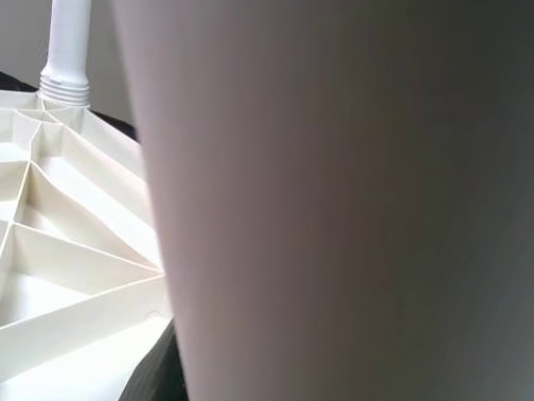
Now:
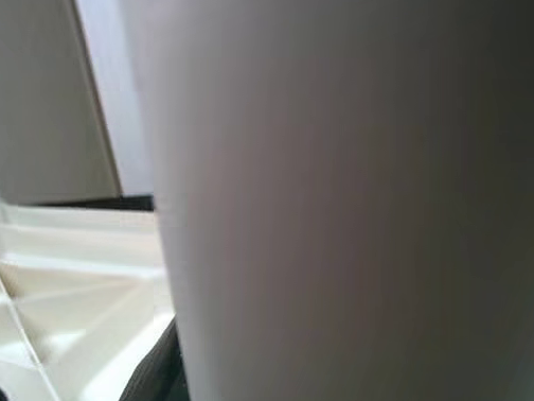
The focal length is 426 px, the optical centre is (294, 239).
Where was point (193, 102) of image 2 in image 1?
out of view
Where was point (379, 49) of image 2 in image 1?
out of view
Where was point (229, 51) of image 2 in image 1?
out of view
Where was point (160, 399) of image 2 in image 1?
on the gripper
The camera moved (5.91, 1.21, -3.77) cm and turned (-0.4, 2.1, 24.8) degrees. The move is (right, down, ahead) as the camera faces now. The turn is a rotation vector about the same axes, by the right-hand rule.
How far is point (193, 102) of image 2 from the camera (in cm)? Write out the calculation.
Same point in image 1: out of view, so can't triangulate
Estimated depth ≈ 4.8 cm
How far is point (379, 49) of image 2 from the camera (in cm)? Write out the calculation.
Same point in image 1: out of view, so can't triangulate
Estimated depth ≈ 3.9 cm
